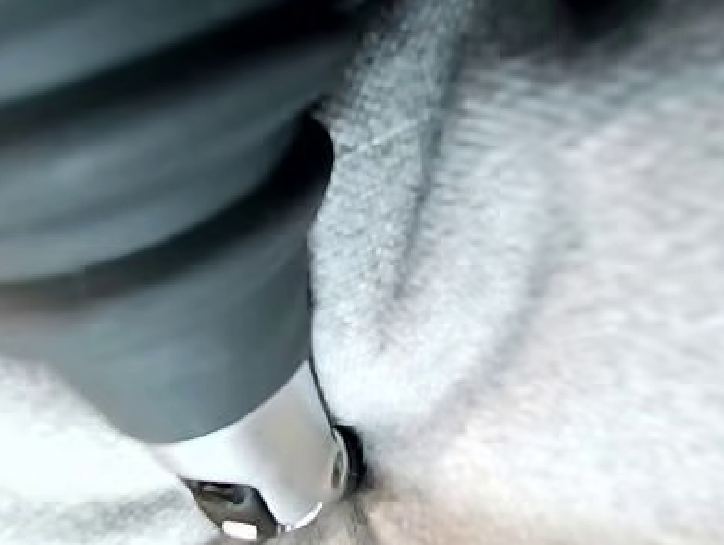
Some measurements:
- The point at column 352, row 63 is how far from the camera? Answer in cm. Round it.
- about 8 cm
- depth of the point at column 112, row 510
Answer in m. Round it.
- about 0.10 m
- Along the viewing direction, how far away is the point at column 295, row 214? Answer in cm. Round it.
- about 7 cm
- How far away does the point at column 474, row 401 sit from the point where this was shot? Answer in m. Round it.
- about 0.08 m
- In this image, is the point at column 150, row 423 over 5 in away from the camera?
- no
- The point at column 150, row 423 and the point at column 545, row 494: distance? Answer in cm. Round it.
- about 5 cm
